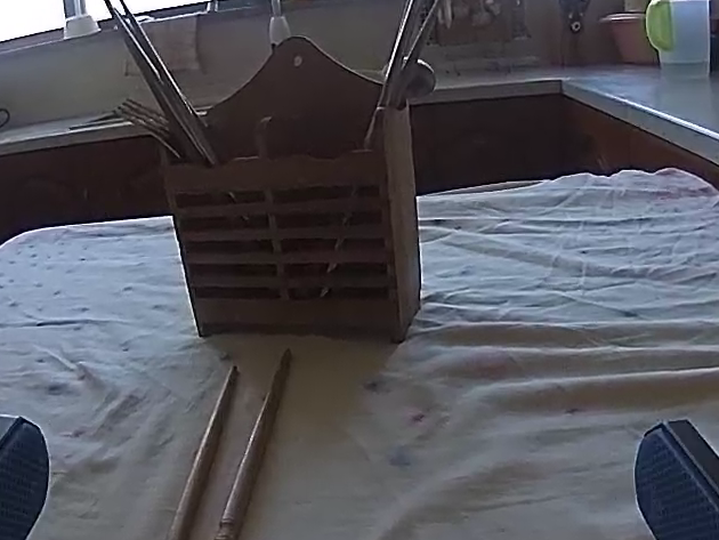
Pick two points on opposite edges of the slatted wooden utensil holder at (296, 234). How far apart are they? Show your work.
True size ~ 19.2 cm
Edges: (284, 41), (296, 332)
Apparent size = sqrt((296 - 284)**2 + (332 - 41)**2) = 291 px
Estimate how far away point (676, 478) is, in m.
0.092
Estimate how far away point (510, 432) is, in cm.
30.3
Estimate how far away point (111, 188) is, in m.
1.586
